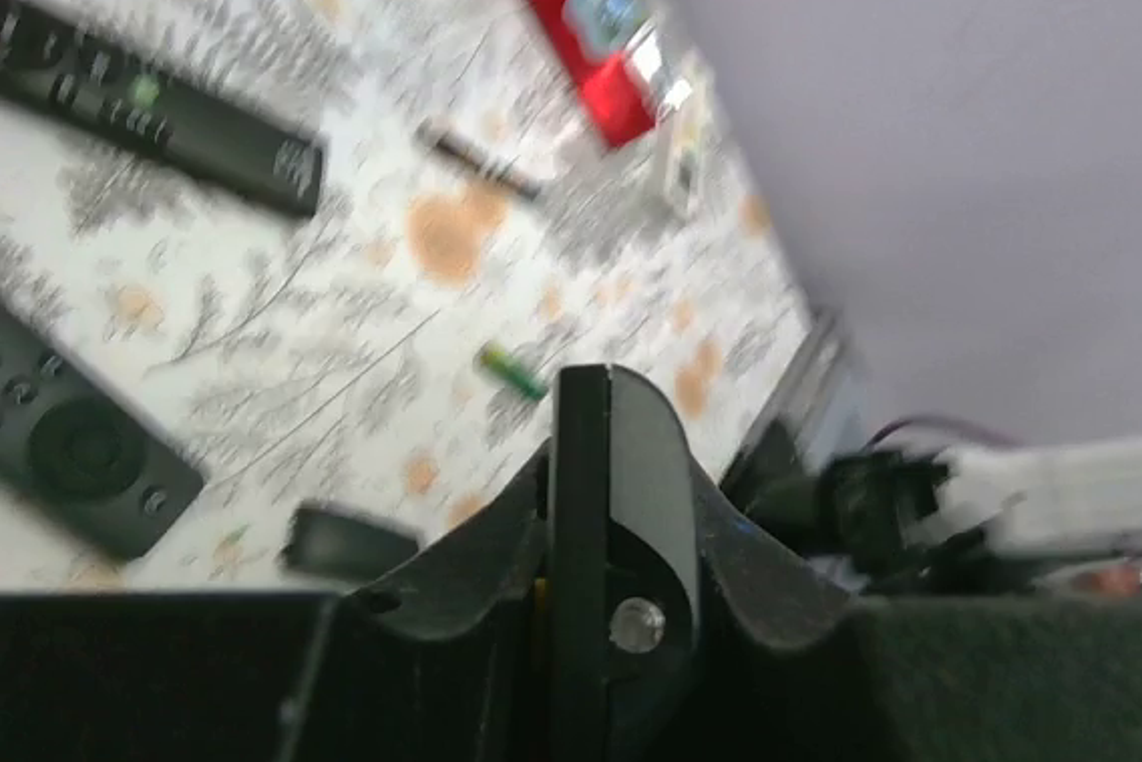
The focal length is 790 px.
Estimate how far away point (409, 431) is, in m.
0.346
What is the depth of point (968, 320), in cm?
74.6
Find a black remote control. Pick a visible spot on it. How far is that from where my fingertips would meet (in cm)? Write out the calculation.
Where the fingertips would meet: pixel (618, 458), depth ≈ 14.9 cm
Black remote control: pixel (63, 69), depth ≈ 25.2 cm
Forward = object depth - fingertip depth = 25.2 - 14.9 = 10.3 cm
Right of the fingertips ≈ -18.1 cm
Down from the fingertips ≈ -11.3 cm
Total distance = √(forward² + right² + down²) = √(10.3² + (-18.1)² + (-11.3)²) = 23.7 cm
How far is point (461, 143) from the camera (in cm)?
40.8
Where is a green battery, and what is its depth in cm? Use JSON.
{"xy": [495, 360], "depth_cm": 39.2}
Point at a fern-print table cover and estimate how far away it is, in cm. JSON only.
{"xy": [300, 354], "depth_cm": 31.3}
